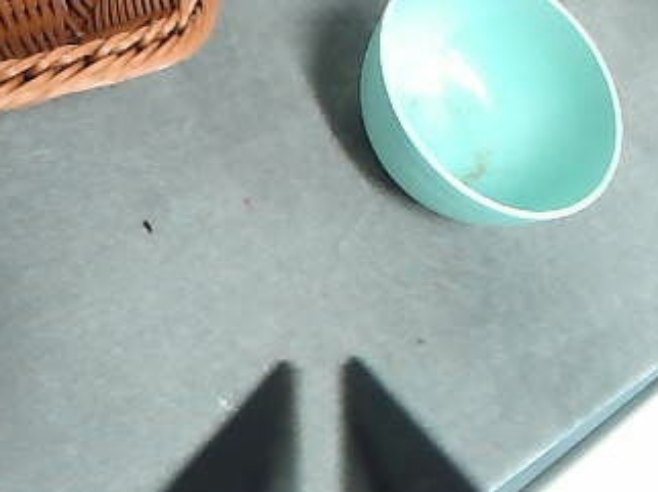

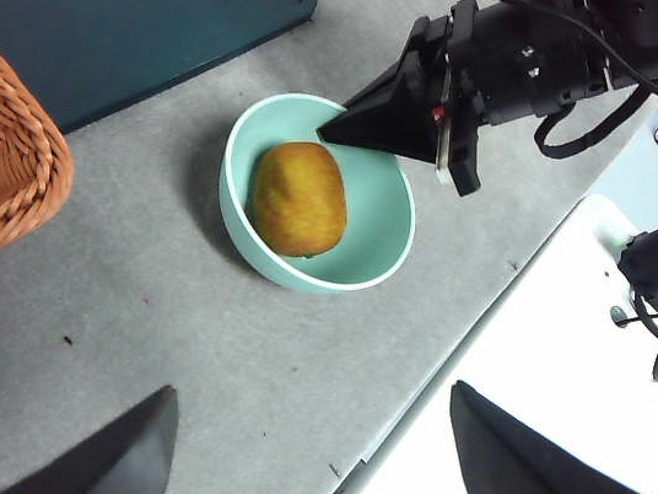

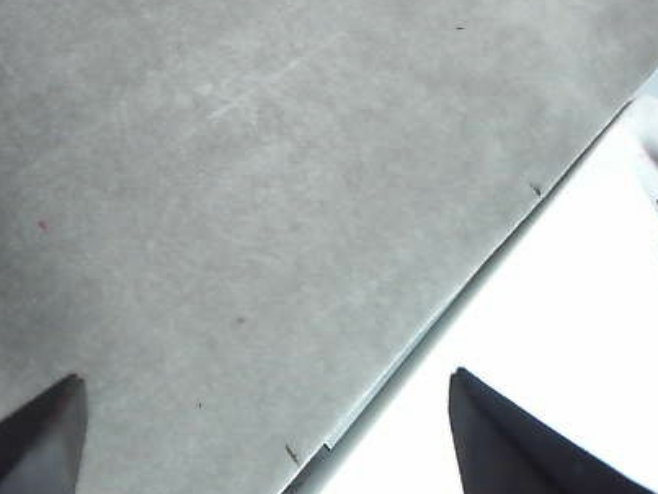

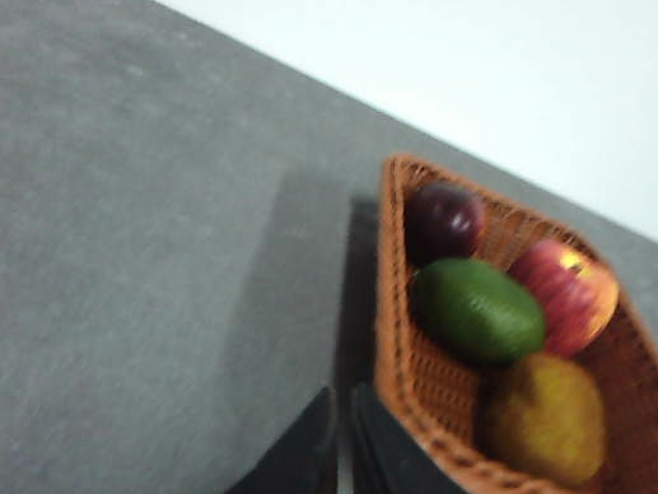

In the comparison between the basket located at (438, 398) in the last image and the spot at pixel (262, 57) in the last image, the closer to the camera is the basket located at (438, 398) in the last image.
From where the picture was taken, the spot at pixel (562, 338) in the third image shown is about 41.3cm away.
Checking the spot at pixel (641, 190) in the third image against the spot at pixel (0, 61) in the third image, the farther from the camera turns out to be the spot at pixel (641, 190) in the third image.
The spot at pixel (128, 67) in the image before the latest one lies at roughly 33.0cm from the camera.
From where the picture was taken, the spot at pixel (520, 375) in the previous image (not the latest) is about 39.1cm away.
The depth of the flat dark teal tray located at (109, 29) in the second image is 35.1cm.
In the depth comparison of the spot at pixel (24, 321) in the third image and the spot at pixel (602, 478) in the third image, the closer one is the spot at pixel (602, 478) in the third image.
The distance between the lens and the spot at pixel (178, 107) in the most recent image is 48.7cm.
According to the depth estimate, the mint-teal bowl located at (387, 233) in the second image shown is 33.6cm from the camera.
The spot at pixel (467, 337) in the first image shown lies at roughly 40.2cm from the camera.
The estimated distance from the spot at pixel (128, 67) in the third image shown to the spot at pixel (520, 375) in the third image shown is 24.7cm.
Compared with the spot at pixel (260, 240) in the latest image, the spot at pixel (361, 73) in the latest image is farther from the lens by 31.4cm.
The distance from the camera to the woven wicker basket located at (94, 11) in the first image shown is 35.2cm.
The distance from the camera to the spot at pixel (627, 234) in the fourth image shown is 76.0cm.
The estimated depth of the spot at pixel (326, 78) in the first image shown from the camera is 41.5cm.
